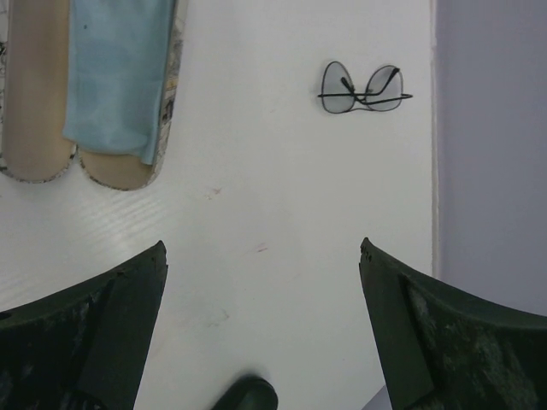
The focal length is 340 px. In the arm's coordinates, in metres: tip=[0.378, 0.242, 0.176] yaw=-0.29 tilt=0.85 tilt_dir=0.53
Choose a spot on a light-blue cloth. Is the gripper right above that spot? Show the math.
Light-blue cloth: pixel (120, 38)
Where the gripper would land: (149, 189)
Gap right in the image ≈ -0.013 m
Gap up in the image ≈ 0.106 m
Image right, in the arm's axes = (cos(yaw), sin(yaw)) = (cos(-0.29), sin(-0.29)) = (0.958, -0.286)
Image up, in the arm's axes = (-sin(yaw), cos(yaw)) = (0.286, 0.958)
Move = gap right × image right + gap up × image up = -0.013 × (0.958, -0.286) + 0.106 × (0.286, 0.958) = (0.018, 0.105) m
New position = tip + move = (0.378, 0.242) + (0.018, 0.105) = (0.396, 0.347) m
Distance to move = √(0.018² + 0.105²) = 0.107 m
Lined up (within 0.02 m)? 0.107 ≥ 0.02, so no
